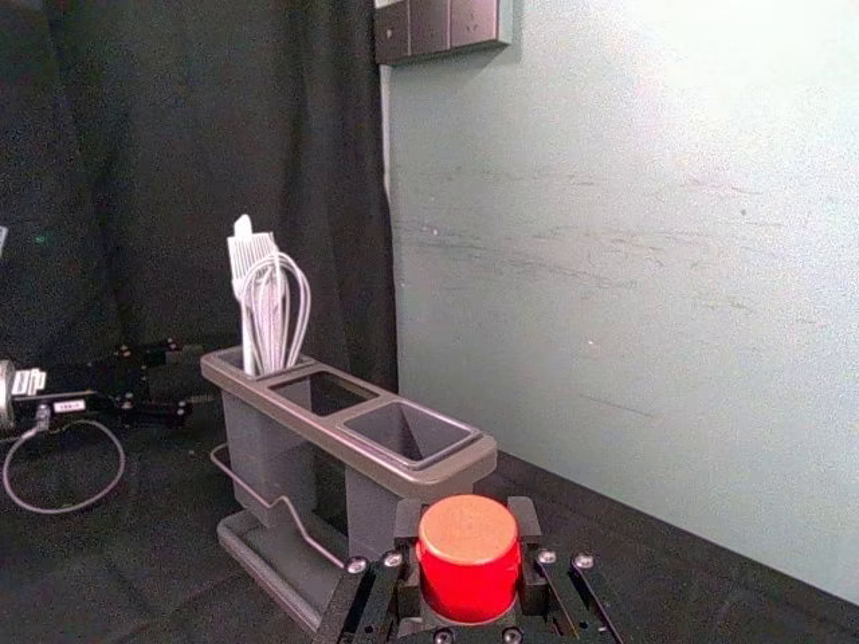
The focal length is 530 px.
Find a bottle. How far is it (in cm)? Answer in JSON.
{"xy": [469, 556], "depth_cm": 12.2}
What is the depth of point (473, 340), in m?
0.960
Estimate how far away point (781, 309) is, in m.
0.619
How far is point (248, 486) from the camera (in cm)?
39.1
